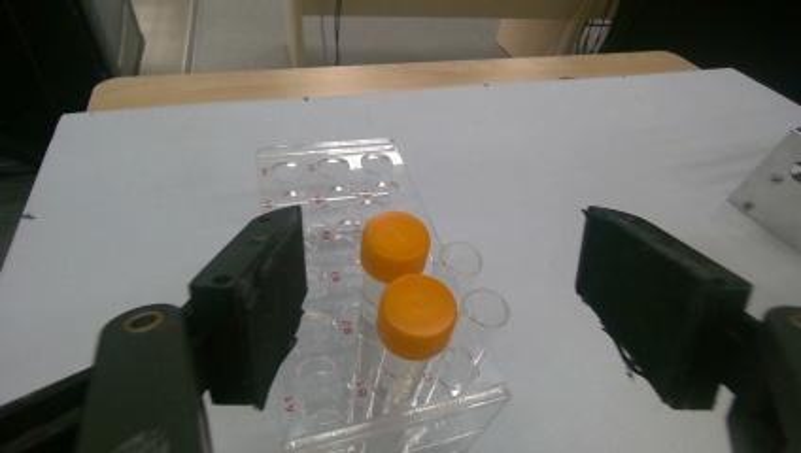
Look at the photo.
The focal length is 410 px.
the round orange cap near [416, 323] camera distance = 10 centimetres
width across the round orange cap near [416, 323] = 2 centimetres
